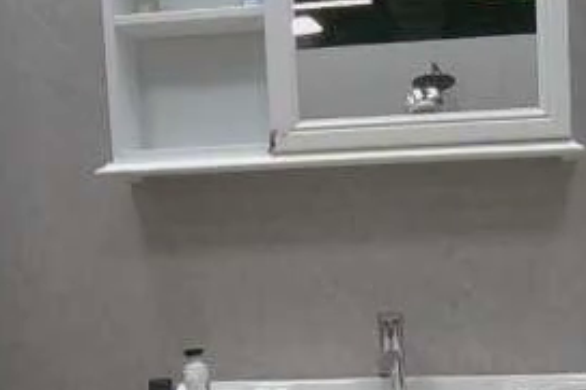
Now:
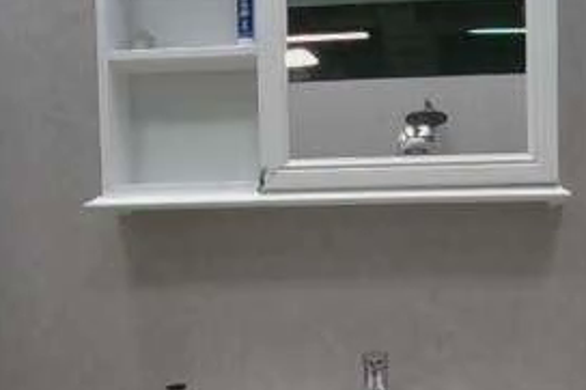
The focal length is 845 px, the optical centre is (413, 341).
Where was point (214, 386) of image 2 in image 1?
[231, 350]
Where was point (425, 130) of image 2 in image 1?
[433, 92]
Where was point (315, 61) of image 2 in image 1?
[319, 28]
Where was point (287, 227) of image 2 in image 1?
[299, 189]
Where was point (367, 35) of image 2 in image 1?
[372, 0]
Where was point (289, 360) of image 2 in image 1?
[304, 323]
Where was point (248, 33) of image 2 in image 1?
out of view
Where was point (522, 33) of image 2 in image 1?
out of view
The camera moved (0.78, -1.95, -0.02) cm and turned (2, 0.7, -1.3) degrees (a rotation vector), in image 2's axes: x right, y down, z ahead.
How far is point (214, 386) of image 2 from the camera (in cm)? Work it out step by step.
Same point in image 1: (231, 350)
Lens distortion: small
With the camera's turn undone = (231, 350) rotated by (-2, -0.7, 1.3) degrees = (220, 375)
Shift in y = 375 − 386 = -11 px
Pixels from centre = 375 − 341 = 34 px
Depth = (focal length × move down − pixels from centre × move ahead) / shift = (845 × (-1.95) − 34 × (-0.02)) / (-11) = (-1647.75 − (-0.68)) / (-11) = -1647.07 / (-11) = 149.7 cm
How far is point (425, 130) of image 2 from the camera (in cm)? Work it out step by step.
Same point in image 1: (433, 92)
Lens distortion: small
With the camera's turn undone = (433, 92) rotated by (-2, -0.7, 1.3) degrees = (428, 124)
Shift in y = 124 − 130 = -6 px, too small to triangulate
Depth ≈ 137.7 cm
